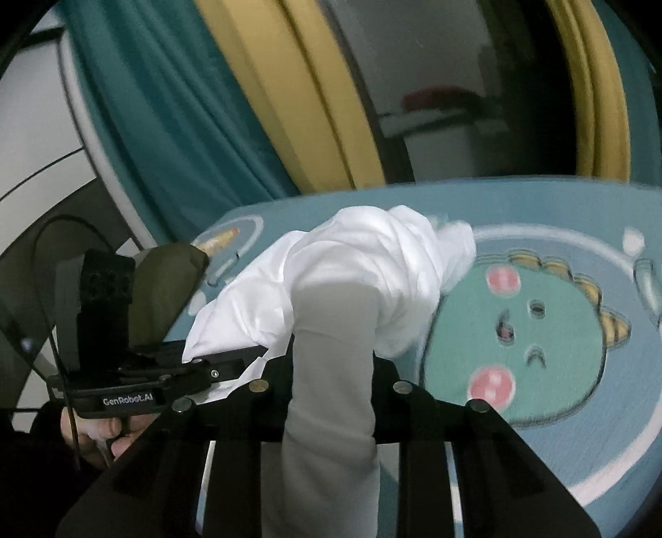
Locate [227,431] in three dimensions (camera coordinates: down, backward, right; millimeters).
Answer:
(45, -60, -29)

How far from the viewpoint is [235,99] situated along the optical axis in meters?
0.48

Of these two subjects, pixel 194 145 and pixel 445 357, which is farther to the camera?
pixel 194 145

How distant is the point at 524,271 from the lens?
18.9 cm

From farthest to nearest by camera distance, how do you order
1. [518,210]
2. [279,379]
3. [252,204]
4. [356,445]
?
[252,204] → [518,210] → [279,379] → [356,445]

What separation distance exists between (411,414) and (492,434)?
0.03 meters

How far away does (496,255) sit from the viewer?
0.721 feet

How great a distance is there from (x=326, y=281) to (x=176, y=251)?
0.42m

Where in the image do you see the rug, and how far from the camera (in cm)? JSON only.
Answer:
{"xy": [538, 331], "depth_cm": 14.3}

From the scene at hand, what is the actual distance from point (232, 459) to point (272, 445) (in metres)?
0.02

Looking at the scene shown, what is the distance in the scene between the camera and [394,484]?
0.368 ft

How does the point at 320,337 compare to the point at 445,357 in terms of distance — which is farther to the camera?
the point at 445,357

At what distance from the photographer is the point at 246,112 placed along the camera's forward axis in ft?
1.63

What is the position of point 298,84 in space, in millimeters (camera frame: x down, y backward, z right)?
(-396, -417, -61)

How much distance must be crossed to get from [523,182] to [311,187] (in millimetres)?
442

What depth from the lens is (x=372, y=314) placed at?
0.10m

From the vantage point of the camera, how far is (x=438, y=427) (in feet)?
0.20

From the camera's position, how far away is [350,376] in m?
0.08

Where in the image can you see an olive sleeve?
(166, 290)
